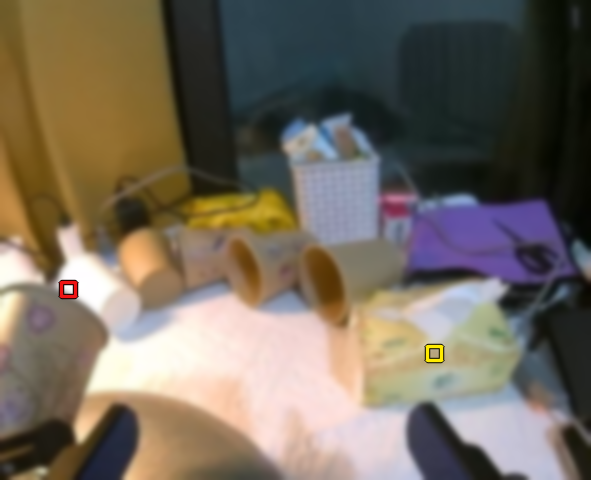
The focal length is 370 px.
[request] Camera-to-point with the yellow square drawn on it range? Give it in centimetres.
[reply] 23.1 cm
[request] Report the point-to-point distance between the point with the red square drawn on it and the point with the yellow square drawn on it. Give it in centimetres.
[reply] 34.9 cm
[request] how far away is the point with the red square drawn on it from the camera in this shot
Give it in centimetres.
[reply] 33.5 cm
